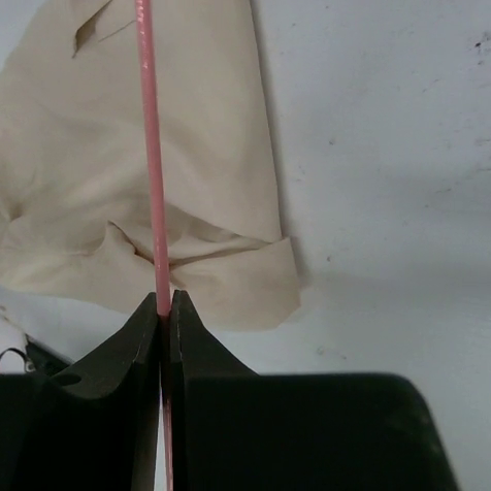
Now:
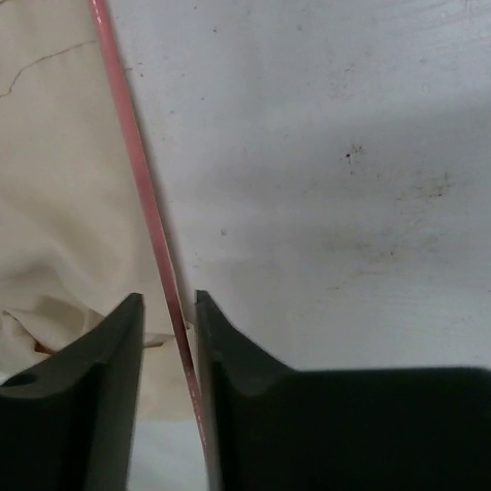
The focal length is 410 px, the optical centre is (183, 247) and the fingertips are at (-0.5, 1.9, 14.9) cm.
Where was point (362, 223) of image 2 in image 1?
[486, 115]
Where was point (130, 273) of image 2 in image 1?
[237, 175]
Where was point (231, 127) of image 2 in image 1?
[353, 32]
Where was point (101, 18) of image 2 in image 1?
out of view
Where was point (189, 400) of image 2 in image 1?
[278, 307]
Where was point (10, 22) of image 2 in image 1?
out of view
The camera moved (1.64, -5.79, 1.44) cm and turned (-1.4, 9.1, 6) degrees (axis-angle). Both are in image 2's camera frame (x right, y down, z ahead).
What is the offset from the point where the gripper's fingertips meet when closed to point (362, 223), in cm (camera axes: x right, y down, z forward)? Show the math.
In image 1: (486, 115)
Lens distortion: small
Without the rotation = (486, 115) rotated by (1.4, -9.1, -6) degrees = (383, 91)
Shift in y = 91 - 223 = -132 px
Pixels from centre = 91 - 247 = -156 px
Depth = (focal length · move down - pixels from centre · move ahead) / shift = (410 · (-5.79) - (-156) · 1.44) / (-132) = (-2373.9 - (-224.64)) / (-132) = -2149.26 / (-132) = 16.3 cm
Right of the camera = (x - centre x) · depth / focal length = (362 - 183) · 16.3 / 410 = 7.1 cm
Down from the camera = (y - centre y) · depth / focal length = (223 - 247) · 16.3 / 410 = -1.0 cm
From the fingertips = (right, down, depth) - fingertips = (7.1, -1.0, 16.3) - (-0.5, 1.9, 14.9) = (7.6, -2.9, 1.4) cm
Would closing now pinch that exact spot? no
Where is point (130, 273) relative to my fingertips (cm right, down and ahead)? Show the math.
In image 1: (237, 175)
Lens distortion: small
Without the rotation = (237, 175) rotated by (1.4, -9.1, -6) degrees = (163, 163)
Shift in y = 163 - 273 = -110 px
Pixels from centre = 163 - 247 = -84 px
Depth = (focal length · move down - pixels from centre · move ahead) / shift = (410 · (-5.79) - (-84) · 1.44) / (-110) = (-2373.9 - (-120.96)) / (-110) = -2252.94 / (-110) = 20.5 cm
Right of the camera = (x - centre x) · depth / focal length = (130 - 183) · 20.5 / 410 = -2.6 cm
Down from the camera = (y - centre y) · depth / focal length = (273 - 247) · 20.5 / 410 = 1.3 cm
From the fingertips = (right, down, depth) - fingertips = (-2.6, 1.3, 20.5) - (-0.5, 1.9, 14.9) = (-2.1, -0.6, 5.6) cm
Would closing now pinch that exact spot? no
